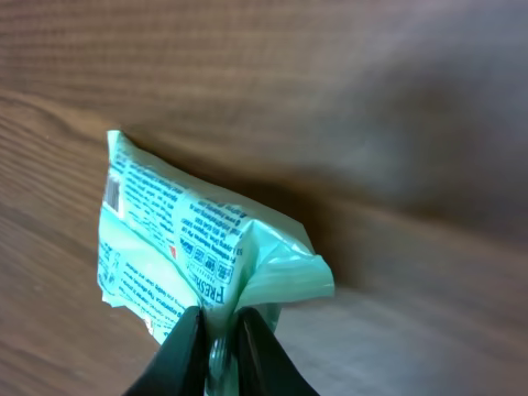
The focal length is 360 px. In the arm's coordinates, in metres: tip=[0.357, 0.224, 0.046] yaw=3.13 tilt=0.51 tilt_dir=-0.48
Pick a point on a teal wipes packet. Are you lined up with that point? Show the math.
Teal wipes packet: pixel (200, 248)
Going straight down, the gripper lands at: (220, 327)
Error right in the picture ≈ -0.015 m
Error up in the picture ≈ 0.016 m
Picture right, in the arm's axes = (cos(yaw), sin(yaw)) = (cos(3.13), sin(3.13)) = (-1.000, 0.012)
Picture up, in the arm's axes = (-sin(yaw), cos(yaw)) = (-0.012, -1.000)
Move = error right * picture right + error up * picture up = -0.015 * (-1.000, 0.012) + 0.016 * (-0.012, -1.000) = (0.015, -0.016) m
Goal = tip + move = (0.357, 0.224) + (0.015, -0.016) = (0.372, 0.208) m
Distance to move = sqrt(0.015^2 + (-0.016)^2) = 0.022 m
Lined up (within 0.02 m)? 0.022 >= 0.02, so no
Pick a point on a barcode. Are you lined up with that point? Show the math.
Barcode: pixel (112, 183)
Going straight down, the gripper lands at: (220, 327)
Error right in the picture ≈ -0.073 m
Error up in the picture ≈ 0.028 m
Picture right, in the arm's axes = (cos(yaw), sin(yaw)) = (cos(3.13), sin(3.13)) = (-1.000, 0.012)
Picture up, in the arm's axes = (-sin(yaw), cos(yaw)) = (-0.012, -1.000)
Move = error right * picture right + error up * picture up = -0.073 * (-1.000, 0.012) + 0.028 * (-0.012, -1.000) = (0.073, -0.029) m
Goal = tip + move = (0.357, 0.224) + (0.073, -0.029) = (0.430, 0.195) m
Distance to move = sqrt(0.073^2 + (-0.029)^2) = 0.079 m
Lined up (within 0.02 m)? 0.079 >= 0.02, so no
